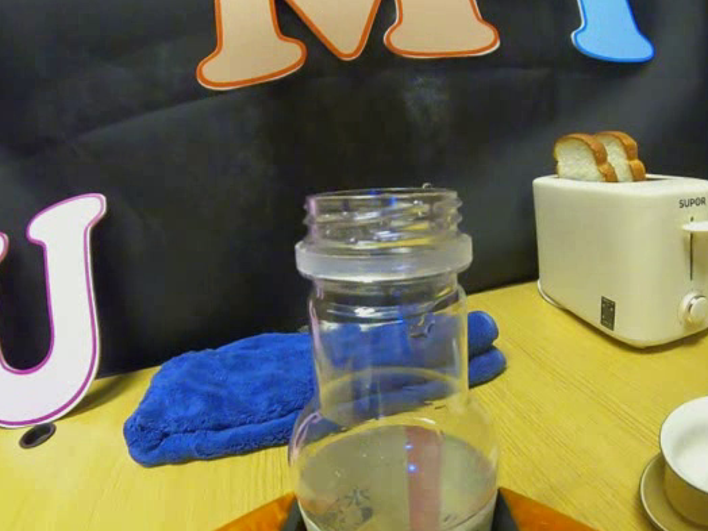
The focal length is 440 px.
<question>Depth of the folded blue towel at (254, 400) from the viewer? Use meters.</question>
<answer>0.309 meters</answer>
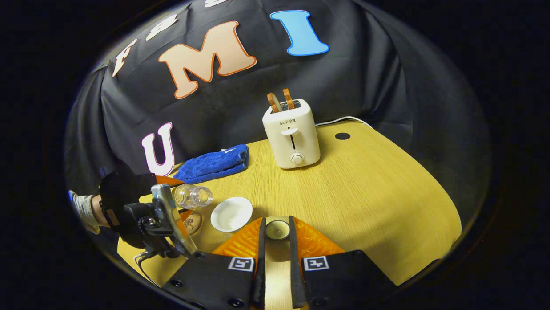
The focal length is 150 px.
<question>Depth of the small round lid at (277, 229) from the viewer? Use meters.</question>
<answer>0.128 meters</answer>
